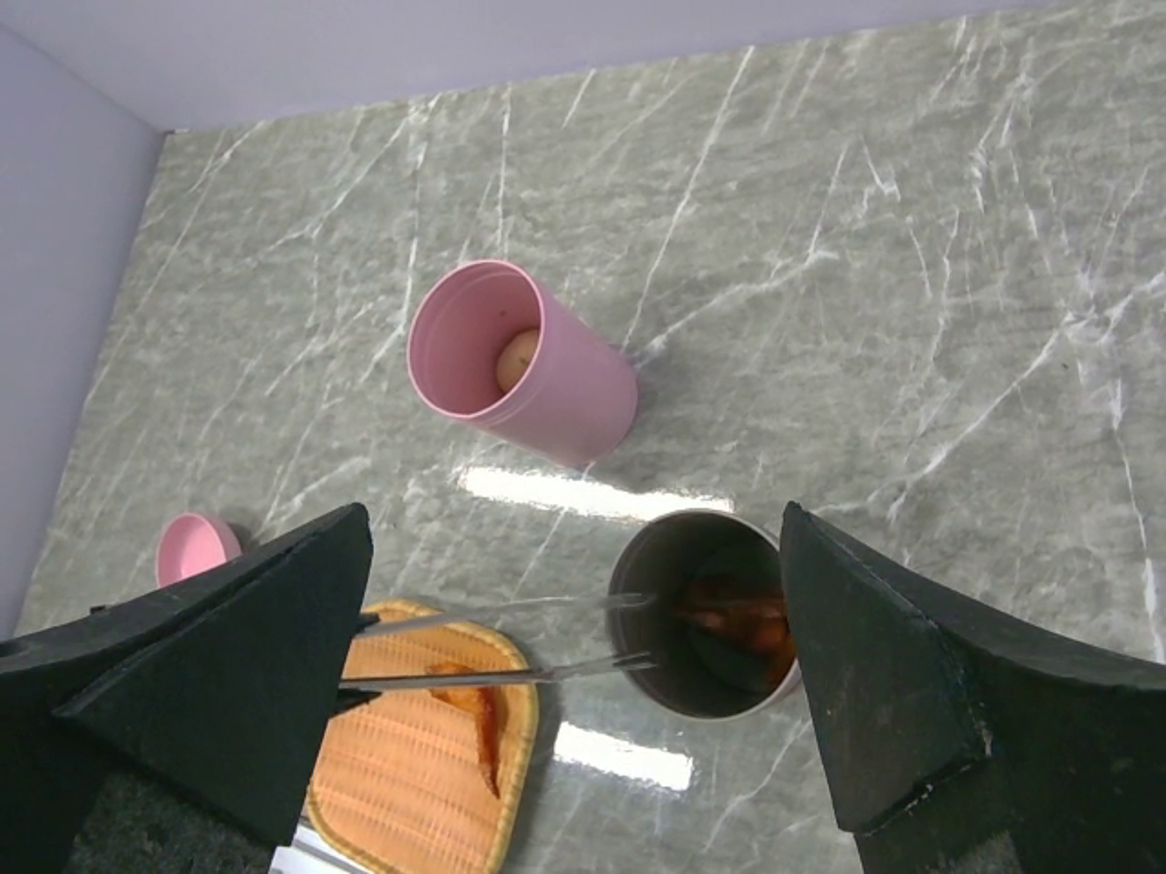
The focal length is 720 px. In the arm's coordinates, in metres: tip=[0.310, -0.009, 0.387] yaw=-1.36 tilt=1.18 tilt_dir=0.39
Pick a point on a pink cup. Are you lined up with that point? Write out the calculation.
Pink cup: pixel (569, 410)
Spot straight below the gripper: (820, 598)
Offset right in the image ≈ -0.142 m
Offset up in the image ≈ 0.124 m
Image right, in the arm's axes = (cos(yaw), sin(yaw)) = (cos(-1.36), sin(-1.36)) = (0.209, -0.978)
Image up, in the arm's axes = (-sin(yaw), cos(yaw)) = (0.978, 0.209)
Move = offset right × image right + offset up × image up = -0.142 × (0.209, -0.978) + 0.124 × (0.978, 0.209) = (0.092, 0.165) m
New position = tip + move = (0.310, -0.009) + (0.092, 0.165) = (0.402, 0.156) m
Distance to move = √(0.092² + 0.165²) = 0.189 m
Lined up (within 0.02 m)? 0.189 ≥ 0.02, so no
